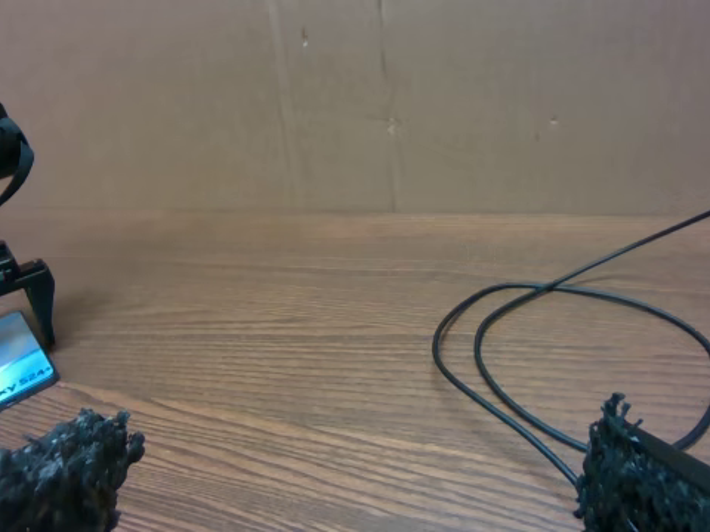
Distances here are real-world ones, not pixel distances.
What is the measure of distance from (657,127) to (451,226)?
243 millimetres

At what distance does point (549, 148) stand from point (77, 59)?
2.209 ft

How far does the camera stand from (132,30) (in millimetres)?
655

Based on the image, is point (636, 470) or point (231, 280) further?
point (231, 280)

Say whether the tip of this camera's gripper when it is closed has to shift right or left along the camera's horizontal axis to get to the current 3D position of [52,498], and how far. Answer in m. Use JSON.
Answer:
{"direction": "left", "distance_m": 0.047}

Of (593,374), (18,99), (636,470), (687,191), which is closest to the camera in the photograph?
(636,470)

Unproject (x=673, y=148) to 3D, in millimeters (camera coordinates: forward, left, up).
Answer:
(512, -345, 127)

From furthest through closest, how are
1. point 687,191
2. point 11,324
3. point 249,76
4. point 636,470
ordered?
point 249,76 → point 687,191 → point 11,324 → point 636,470

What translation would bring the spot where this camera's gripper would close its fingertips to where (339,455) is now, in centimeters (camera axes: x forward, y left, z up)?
(22.1, 1.1, -9.0)

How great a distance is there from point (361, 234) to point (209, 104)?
0.288 meters

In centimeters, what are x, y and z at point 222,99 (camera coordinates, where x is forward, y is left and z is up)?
(65.8, 18.1, 22.8)

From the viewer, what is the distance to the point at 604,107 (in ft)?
1.688

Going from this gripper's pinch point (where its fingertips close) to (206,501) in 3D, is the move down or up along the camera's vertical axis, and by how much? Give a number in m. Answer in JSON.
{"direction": "down", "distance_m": 0.112}

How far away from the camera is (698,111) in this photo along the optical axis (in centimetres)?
48.8

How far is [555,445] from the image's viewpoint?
29.8 centimetres

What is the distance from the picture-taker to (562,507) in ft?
0.867

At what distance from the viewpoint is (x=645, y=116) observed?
506mm

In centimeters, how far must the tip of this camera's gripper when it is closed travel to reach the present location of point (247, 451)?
26.2

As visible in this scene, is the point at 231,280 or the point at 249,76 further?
the point at 249,76

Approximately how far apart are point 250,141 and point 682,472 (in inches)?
26.34

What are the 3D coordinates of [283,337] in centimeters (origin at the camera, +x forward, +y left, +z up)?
(43.7, 6.5, -6.5)

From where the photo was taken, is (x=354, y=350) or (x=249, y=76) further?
(x=249, y=76)

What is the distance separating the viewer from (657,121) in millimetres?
505

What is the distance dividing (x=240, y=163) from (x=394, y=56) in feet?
0.887

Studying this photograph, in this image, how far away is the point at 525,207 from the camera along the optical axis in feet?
1.954

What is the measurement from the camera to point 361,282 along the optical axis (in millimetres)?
503

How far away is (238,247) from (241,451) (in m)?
0.334
